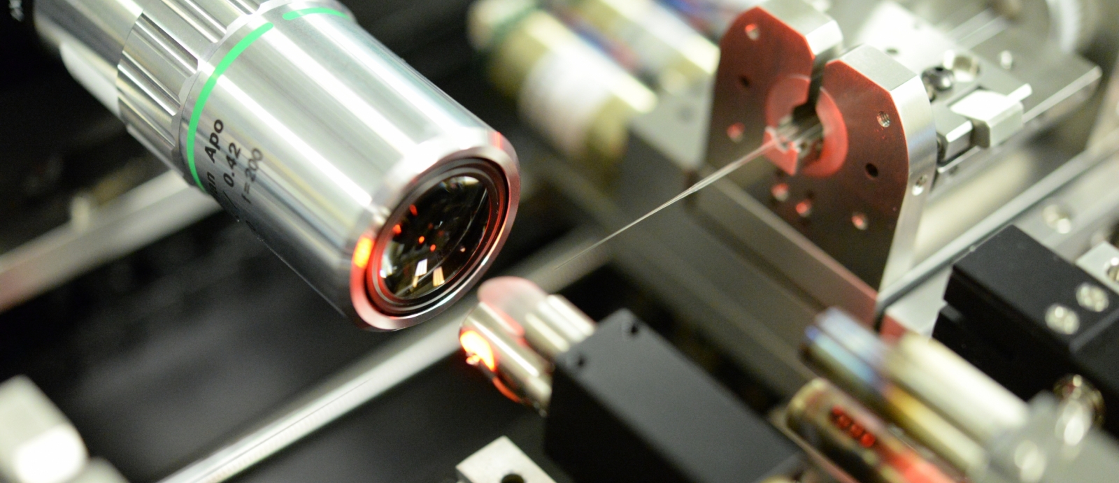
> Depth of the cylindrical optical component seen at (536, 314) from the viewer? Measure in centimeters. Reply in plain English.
The depth of the cylindrical optical component seen at (536, 314) is 26.1cm.
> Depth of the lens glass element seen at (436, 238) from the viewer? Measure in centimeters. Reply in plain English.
The depth of the lens glass element seen at (436, 238) is 24.3cm.
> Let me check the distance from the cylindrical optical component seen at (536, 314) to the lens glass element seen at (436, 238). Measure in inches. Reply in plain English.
The distance of the cylindrical optical component seen at (536, 314) from the lens glass element seen at (436, 238) is about 1.0in.
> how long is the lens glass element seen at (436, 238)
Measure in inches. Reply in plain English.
Lengthwise, the lens glass element seen at (436, 238) comes in at around 0.8in.
